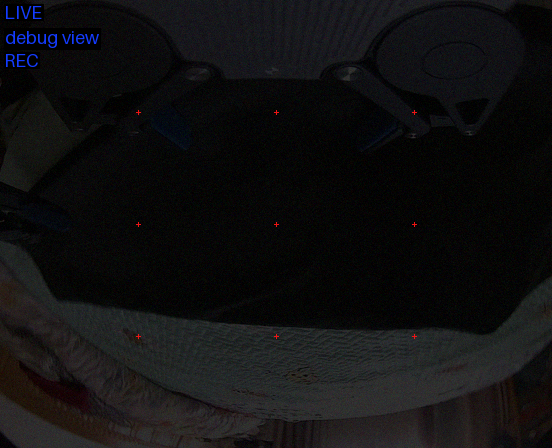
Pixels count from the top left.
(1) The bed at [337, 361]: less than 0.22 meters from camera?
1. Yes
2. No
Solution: 2
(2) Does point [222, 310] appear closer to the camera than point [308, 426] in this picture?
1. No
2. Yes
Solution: 2
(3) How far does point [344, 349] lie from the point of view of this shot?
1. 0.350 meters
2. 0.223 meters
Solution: 1
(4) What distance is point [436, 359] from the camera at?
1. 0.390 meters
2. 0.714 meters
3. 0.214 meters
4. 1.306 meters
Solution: 1
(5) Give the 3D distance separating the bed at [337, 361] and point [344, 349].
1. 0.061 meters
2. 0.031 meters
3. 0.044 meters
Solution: 1
